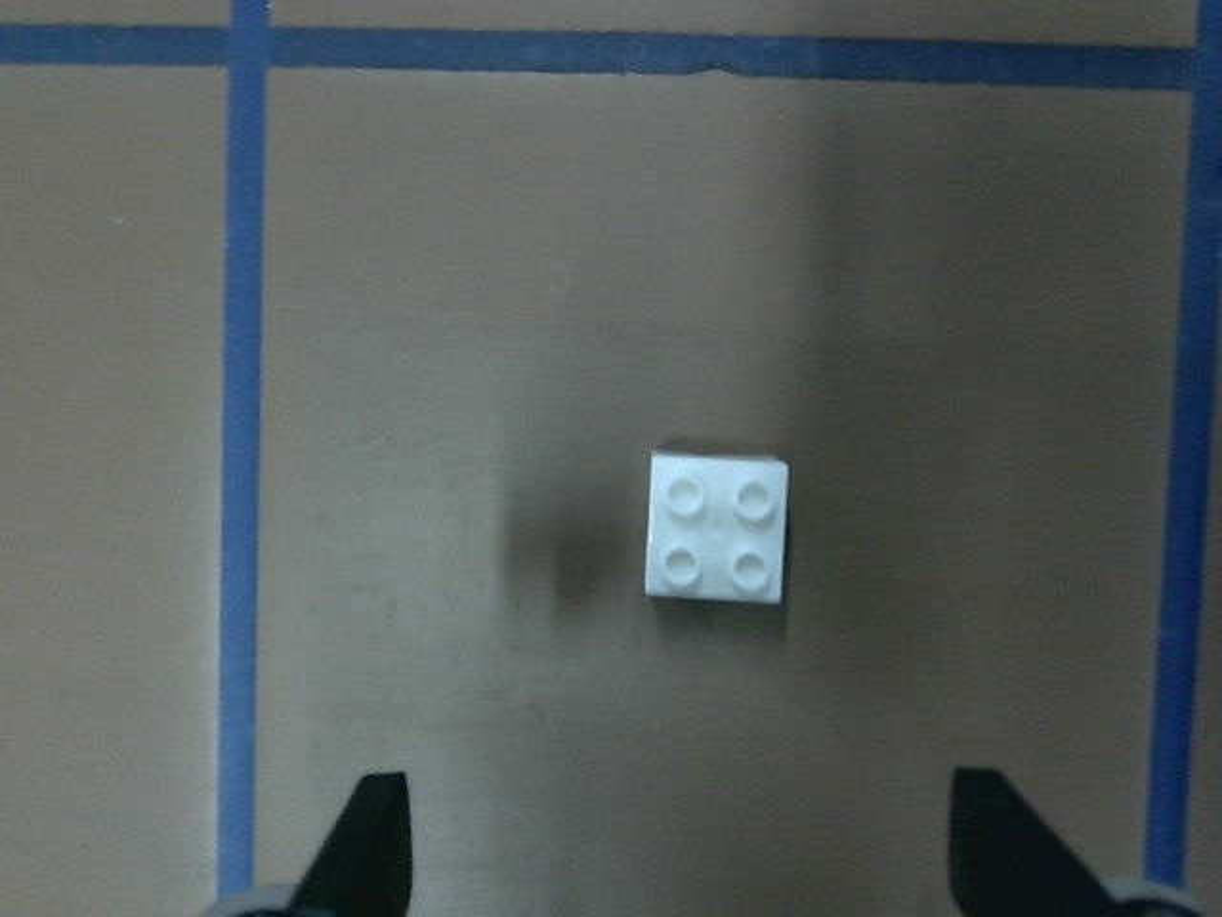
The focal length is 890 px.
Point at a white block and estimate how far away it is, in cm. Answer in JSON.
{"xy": [715, 545], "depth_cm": 20.9}
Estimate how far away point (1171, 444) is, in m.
0.216
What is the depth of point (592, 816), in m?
0.228
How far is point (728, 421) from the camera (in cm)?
22.0
